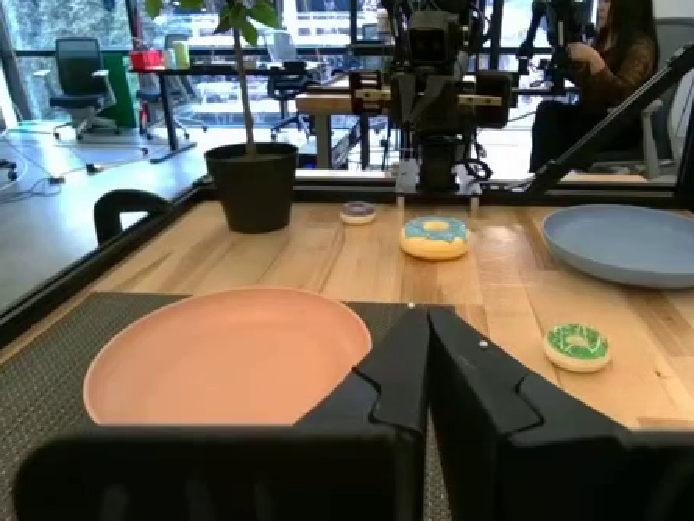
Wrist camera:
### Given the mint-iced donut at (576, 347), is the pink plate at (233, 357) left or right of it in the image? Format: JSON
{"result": "left"}

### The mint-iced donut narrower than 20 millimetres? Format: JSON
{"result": false}

